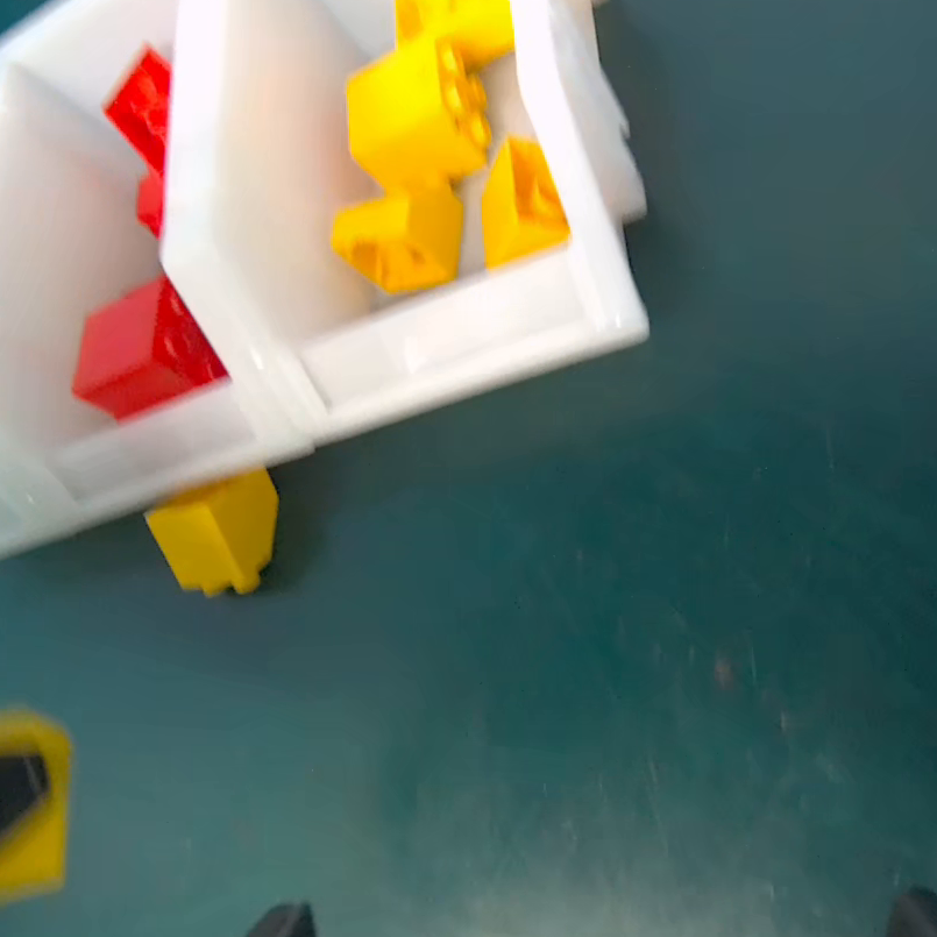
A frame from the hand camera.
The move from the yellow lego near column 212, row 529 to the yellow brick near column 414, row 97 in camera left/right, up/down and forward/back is 7.1 cm right, 14.0 cm up and 0.3 cm back.
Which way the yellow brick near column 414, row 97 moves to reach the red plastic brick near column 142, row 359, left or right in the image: left.
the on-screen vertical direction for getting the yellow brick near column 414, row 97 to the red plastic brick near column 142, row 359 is down
